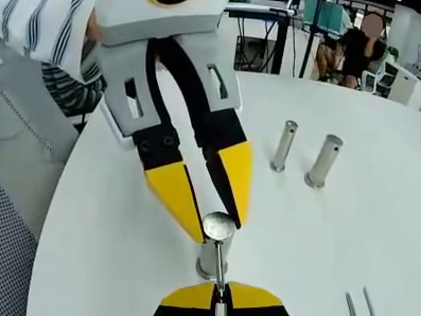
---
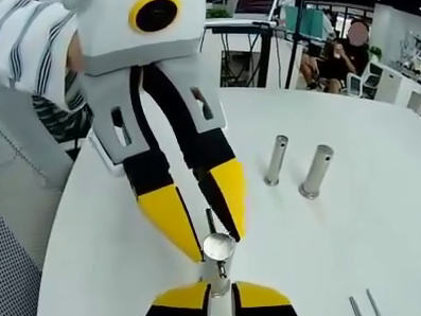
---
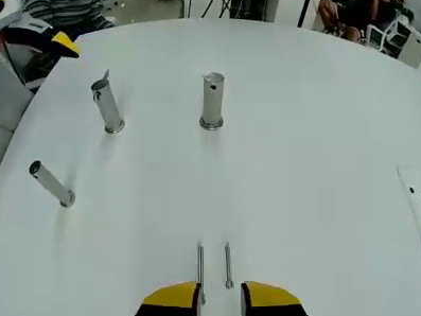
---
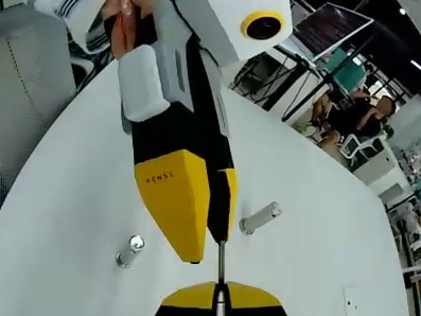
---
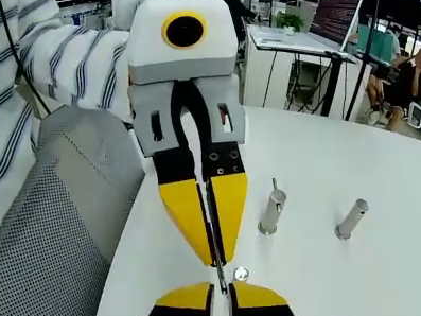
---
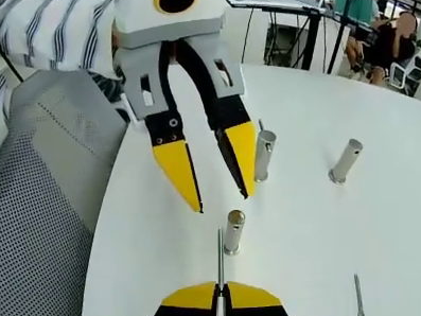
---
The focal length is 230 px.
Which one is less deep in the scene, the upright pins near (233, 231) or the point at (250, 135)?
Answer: The point at (250, 135), I think.
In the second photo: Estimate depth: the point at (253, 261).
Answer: The camera is 182mm from the point at (253, 261).
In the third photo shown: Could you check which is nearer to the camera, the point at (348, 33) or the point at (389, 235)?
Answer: The point at (389, 235) is nearer.
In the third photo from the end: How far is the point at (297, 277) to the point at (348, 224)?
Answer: approx 296mm
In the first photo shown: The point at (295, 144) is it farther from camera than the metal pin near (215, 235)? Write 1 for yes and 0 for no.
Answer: 1
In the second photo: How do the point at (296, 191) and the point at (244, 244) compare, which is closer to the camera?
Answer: The point at (244, 244) is closer.
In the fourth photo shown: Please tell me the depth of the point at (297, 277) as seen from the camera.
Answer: It's about 301mm away.
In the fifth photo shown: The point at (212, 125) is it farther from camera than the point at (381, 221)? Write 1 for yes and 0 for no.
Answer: 0
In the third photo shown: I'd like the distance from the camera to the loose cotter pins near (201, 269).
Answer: The camera is 161mm from the loose cotter pins near (201, 269).
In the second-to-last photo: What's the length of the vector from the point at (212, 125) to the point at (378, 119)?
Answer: Straight line: 2418mm.
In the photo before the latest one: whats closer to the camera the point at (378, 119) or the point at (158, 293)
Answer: The point at (158, 293) is closer to the camera.
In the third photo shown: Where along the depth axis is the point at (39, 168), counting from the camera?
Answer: The depth is 145mm.
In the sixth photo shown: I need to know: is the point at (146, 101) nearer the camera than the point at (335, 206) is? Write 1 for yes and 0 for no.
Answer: 1
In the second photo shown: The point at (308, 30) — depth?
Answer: Depth: 1443mm.
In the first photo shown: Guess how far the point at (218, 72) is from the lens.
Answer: The camera is 135mm from the point at (218, 72).
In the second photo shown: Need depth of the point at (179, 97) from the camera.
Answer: Maybe 138mm.
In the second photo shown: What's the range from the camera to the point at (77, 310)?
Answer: Roughly 130mm.
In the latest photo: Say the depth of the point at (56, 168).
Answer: Roughly 229mm from the viewpoint.
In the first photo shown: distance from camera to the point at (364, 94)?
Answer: Looks like 576mm.
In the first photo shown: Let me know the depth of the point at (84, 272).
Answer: 148mm or so.
